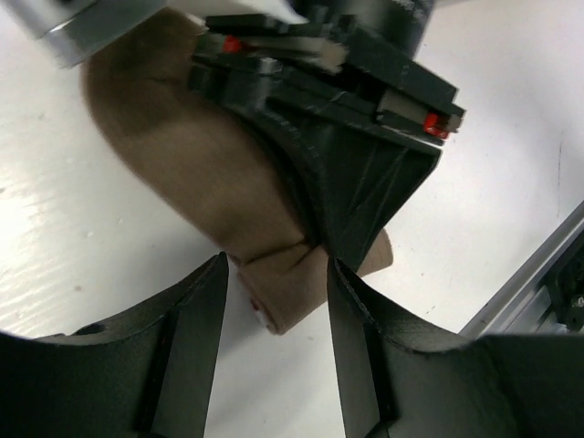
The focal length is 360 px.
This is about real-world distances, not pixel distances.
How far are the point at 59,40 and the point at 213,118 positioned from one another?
0.337 feet

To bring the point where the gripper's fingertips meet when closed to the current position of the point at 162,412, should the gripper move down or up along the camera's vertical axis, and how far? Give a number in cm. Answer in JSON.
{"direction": "down", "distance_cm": 2.4}

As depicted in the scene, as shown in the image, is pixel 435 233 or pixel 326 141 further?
pixel 435 233

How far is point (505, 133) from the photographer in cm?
33.7

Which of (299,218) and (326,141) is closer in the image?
(326,141)

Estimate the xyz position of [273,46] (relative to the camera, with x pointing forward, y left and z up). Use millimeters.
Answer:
(109, 5, 54)

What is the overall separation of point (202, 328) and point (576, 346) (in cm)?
9.4

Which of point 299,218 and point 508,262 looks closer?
point 299,218

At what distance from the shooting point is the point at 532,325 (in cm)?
33.5

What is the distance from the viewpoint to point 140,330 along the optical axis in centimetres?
7.2

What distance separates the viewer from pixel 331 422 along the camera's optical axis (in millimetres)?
219

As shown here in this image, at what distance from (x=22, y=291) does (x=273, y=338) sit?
0.402 ft

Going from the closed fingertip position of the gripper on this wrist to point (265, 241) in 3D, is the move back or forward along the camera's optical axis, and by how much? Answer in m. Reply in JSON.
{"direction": "forward", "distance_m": 0.044}

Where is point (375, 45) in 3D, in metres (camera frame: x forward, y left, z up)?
(0.110, -0.026, 0.055)

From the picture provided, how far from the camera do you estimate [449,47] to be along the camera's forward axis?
0.303m

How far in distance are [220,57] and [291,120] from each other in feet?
0.112

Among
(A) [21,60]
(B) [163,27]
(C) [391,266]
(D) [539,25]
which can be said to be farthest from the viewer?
(D) [539,25]

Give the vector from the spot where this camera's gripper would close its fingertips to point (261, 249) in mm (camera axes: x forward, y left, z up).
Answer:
(43, 10, 3)

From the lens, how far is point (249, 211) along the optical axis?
19.4cm

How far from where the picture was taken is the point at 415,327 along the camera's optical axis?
0.257ft

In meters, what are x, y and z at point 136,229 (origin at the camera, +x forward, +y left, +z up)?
(0.172, 0.074, -0.004)

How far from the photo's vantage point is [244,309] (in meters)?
0.196

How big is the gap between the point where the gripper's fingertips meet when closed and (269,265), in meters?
0.038

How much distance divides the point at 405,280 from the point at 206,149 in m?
0.166

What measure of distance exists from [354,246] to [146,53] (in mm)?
140

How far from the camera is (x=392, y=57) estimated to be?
4.58 inches

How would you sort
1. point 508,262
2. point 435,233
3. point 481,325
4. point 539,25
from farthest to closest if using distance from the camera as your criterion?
point 539,25, point 508,262, point 481,325, point 435,233
